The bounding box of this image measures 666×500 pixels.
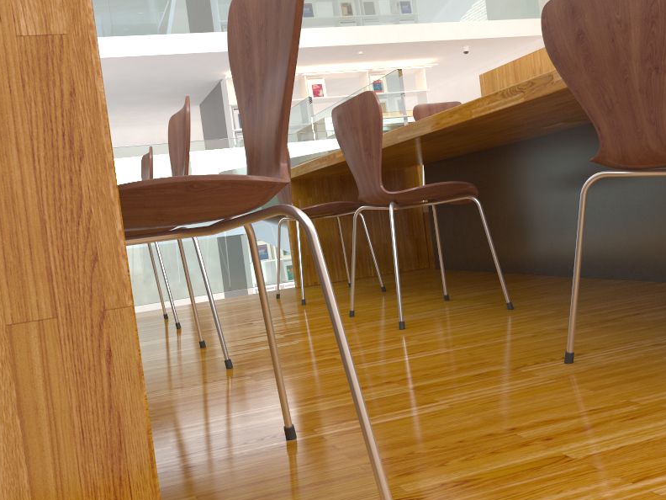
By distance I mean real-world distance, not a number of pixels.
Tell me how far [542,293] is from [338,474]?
1684mm

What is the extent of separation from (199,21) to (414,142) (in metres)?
6.54

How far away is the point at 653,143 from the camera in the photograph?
1247 millimetres

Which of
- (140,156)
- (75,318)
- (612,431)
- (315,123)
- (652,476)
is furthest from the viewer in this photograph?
(315,123)

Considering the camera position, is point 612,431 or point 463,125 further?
point 463,125

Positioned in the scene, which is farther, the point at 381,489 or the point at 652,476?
the point at 652,476

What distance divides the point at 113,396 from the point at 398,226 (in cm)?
368

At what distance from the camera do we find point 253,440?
121 cm

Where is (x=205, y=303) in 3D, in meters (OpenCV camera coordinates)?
(-0.62, 0.26, 3.64)

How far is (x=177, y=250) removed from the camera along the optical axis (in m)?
3.66

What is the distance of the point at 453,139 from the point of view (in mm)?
2595

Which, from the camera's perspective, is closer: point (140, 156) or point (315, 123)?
point (140, 156)

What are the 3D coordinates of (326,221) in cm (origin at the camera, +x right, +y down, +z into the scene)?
(-3, -15, 390)

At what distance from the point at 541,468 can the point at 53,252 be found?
29.2 inches

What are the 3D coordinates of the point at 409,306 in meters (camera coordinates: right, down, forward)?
(0.27, 0.20, 2.60)

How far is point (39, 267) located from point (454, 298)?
238 centimetres

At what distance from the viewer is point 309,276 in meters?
3.87

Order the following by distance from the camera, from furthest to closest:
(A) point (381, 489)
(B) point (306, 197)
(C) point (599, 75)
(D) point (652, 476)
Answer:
1. (B) point (306, 197)
2. (C) point (599, 75)
3. (D) point (652, 476)
4. (A) point (381, 489)

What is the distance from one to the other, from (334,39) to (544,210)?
6.34 meters

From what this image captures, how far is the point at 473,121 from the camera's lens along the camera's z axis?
2082mm

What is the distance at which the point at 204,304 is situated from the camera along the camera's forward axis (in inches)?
142

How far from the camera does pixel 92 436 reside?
0.38 metres

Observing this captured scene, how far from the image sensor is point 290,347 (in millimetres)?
2065
